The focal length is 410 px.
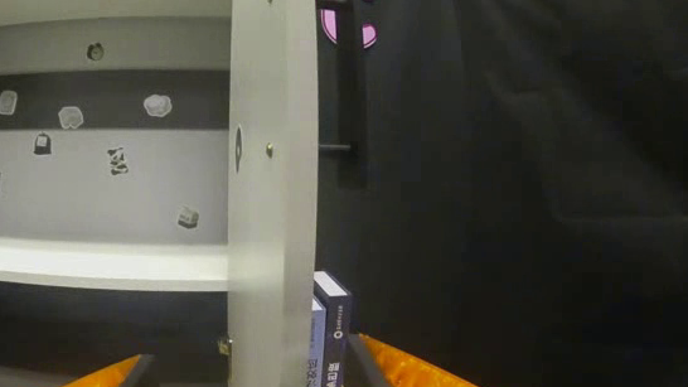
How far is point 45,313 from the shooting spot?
58.5cm

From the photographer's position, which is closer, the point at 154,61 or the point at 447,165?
the point at 154,61

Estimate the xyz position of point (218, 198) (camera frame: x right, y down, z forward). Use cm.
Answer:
(-22.5, 1.1, 70.1)

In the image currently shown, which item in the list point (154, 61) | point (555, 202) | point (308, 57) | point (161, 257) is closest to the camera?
point (308, 57)

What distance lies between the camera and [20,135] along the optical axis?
53.8 cm

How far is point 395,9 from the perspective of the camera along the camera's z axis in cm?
98.0

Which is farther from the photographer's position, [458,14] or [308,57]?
[458,14]

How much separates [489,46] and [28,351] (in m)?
1.318

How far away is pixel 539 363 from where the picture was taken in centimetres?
95.2

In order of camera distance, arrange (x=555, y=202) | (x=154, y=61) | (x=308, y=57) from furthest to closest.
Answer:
(x=555, y=202) → (x=154, y=61) → (x=308, y=57)

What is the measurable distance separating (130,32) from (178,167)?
303 millimetres

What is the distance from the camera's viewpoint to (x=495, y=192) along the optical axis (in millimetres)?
1064

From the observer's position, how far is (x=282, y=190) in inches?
7.49

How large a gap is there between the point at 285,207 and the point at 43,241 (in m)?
0.553

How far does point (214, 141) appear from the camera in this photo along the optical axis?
0.687m

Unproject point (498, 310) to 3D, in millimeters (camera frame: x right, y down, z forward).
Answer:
(461, 373, 1063)

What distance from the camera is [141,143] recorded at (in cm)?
63.4

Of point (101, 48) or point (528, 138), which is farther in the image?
point (528, 138)

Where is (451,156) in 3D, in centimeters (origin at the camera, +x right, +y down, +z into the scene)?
(29.6, -10.8, 106.6)

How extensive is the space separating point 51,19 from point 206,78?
1.081ft

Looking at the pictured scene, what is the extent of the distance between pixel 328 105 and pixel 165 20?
43.2 centimetres

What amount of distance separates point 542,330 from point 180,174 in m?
1.011

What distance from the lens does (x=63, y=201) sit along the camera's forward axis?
0.586 m
